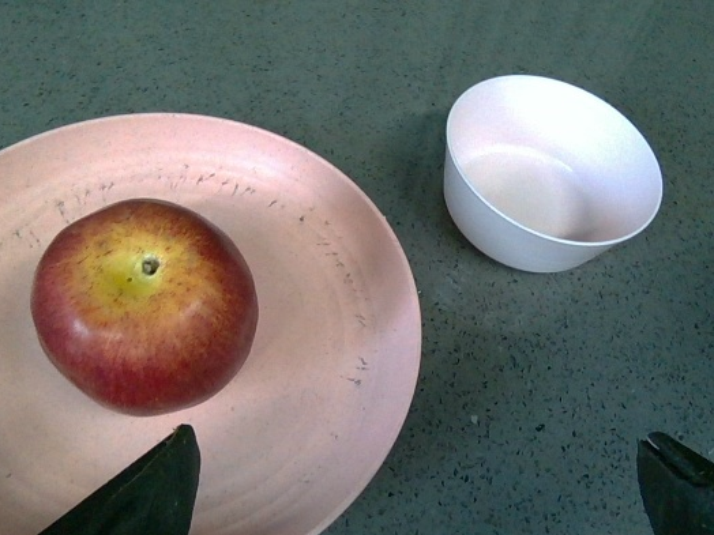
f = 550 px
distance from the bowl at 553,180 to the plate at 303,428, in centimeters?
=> Around 22.0 centimeters, point to point.
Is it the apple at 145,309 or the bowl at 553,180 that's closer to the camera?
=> The apple, by the look of it.
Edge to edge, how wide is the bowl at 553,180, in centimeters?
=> I'd put it at 11.8 centimeters.
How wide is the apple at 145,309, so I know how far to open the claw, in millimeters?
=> About 73 millimeters across.
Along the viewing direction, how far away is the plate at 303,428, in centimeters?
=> I'd estimate 23.5 centimeters.
